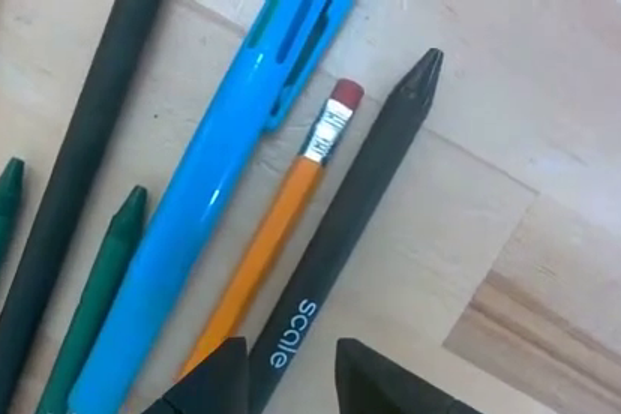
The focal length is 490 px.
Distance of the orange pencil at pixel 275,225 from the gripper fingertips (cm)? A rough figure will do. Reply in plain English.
It's 3 cm.

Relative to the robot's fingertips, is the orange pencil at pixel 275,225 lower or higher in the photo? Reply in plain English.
The orange pencil at pixel 275,225 is higher in the photo.

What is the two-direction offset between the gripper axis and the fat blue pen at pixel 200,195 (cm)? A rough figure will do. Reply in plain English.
It's 2 cm to the left and 3 cm up.

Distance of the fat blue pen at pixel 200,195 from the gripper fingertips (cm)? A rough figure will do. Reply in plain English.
It's 4 cm.

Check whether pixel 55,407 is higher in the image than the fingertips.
No.

